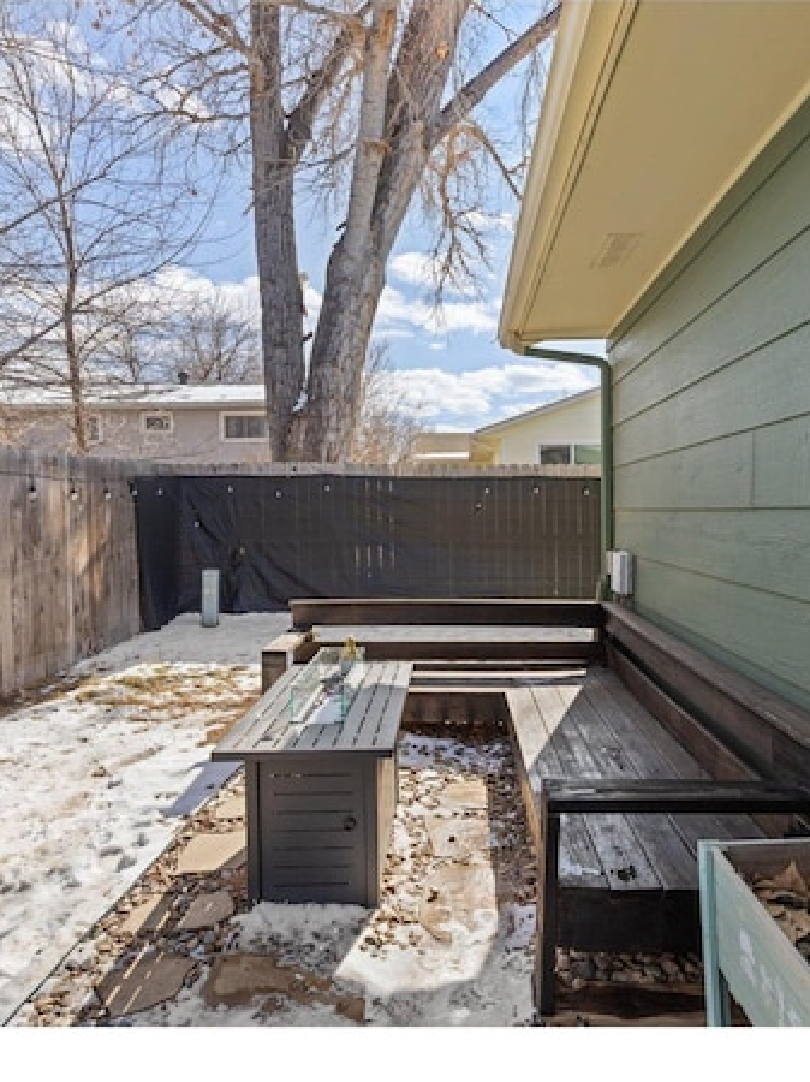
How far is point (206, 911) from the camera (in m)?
2.113
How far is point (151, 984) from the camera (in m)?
1.792
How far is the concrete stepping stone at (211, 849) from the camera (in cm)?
247.1
